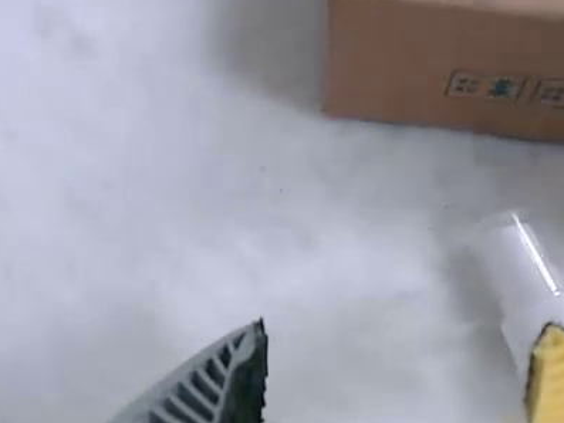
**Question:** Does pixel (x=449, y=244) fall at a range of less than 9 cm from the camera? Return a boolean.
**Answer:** false

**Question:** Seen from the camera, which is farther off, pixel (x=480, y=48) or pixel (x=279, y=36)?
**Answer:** It would be pixel (x=279, y=36).

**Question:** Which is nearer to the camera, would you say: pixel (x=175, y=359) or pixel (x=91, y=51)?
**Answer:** Pixel (x=175, y=359).

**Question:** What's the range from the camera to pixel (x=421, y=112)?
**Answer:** 17.9 cm or so.

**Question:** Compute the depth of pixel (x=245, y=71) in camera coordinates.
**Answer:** Pixel (x=245, y=71) sits about 19.9 cm away.

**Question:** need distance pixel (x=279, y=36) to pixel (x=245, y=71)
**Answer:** Somewhere around 1.7 cm.

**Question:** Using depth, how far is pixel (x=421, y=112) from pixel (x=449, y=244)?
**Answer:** I'd say 3.8 cm.

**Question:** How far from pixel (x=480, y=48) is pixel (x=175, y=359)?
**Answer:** 10.7 cm

